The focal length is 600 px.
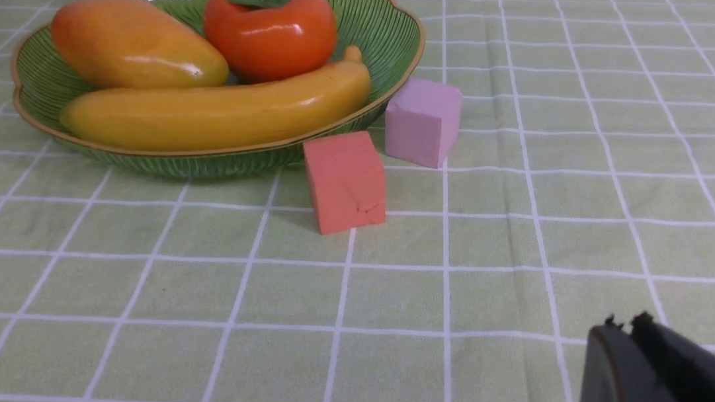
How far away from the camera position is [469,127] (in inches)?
14.76

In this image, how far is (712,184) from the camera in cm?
32.4

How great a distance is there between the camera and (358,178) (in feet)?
0.95

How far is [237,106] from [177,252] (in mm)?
87

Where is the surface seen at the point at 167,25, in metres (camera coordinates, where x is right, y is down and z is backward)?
(-0.111, -0.103, -0.365)

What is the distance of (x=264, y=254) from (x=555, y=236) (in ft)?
0.48

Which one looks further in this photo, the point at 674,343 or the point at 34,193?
the point at 34,193

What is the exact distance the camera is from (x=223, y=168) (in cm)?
32.3

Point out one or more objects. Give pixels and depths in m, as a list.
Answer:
- plate [48, 82]: 0.375 m

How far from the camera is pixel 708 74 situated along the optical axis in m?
0.41

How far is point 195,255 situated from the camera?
0.30 metres

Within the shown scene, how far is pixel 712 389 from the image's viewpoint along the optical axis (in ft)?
0.27

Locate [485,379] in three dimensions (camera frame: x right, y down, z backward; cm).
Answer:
(5.2, 7.3, -24.0)

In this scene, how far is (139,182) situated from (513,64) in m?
0.26

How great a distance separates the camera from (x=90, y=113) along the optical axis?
0.34m

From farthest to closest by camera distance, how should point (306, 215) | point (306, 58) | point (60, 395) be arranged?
1. point (306, 58)
2. point (306, 215)
3. point (60, 395)

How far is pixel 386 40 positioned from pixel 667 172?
0.673ft

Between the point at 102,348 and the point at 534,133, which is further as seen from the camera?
the point at 534,133
